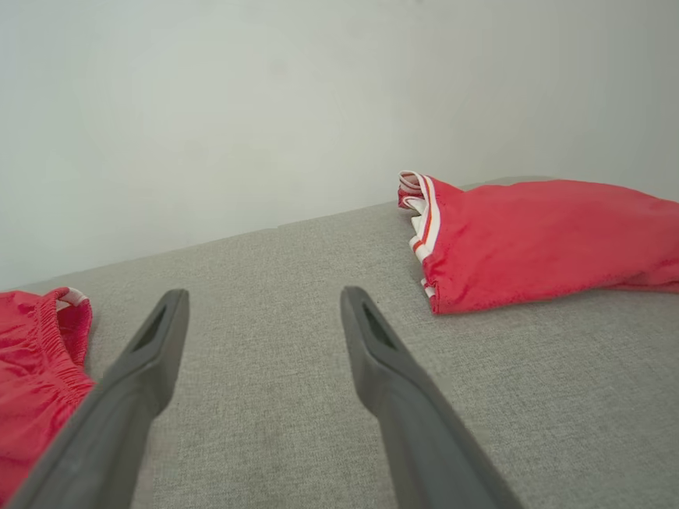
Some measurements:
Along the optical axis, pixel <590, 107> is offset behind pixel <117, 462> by 22.2 in.
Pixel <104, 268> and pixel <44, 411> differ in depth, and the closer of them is pixel <44, 411>.
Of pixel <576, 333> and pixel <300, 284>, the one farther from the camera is pixel <300, 284>.
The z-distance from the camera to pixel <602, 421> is 7.5 in.
